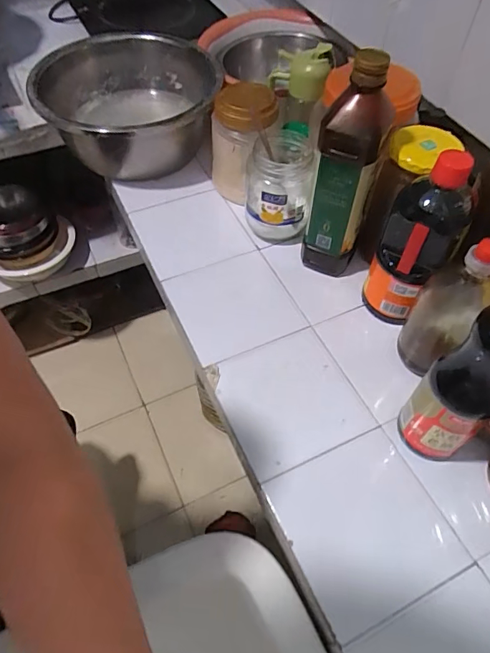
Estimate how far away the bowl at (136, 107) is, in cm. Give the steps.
Edge pixels: (26, 85), (222, 85)
Real size ≈ 32.6 cm
Size in pixels = 222 - 26 = 196 px
Focal length ≈ 450 px
Depth = focal length × real size / size in pixels = 450 × 32.6 / 196 = 74.8 cm
